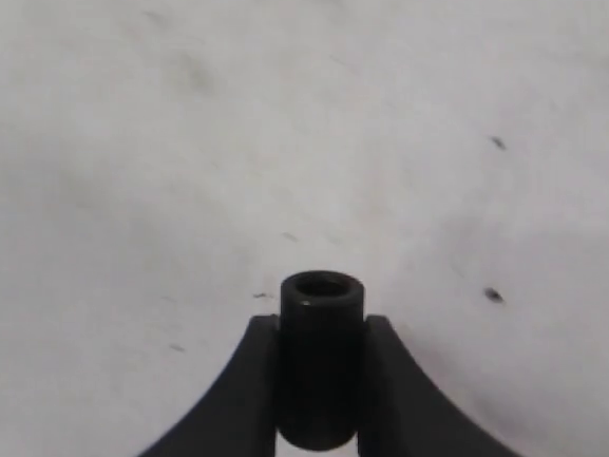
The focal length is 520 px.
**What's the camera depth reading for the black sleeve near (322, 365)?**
10.5cm

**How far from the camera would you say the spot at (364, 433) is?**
9.5cm

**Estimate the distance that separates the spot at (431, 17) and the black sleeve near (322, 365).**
15.4cm

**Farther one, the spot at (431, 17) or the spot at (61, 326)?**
the spot at (61, 326)

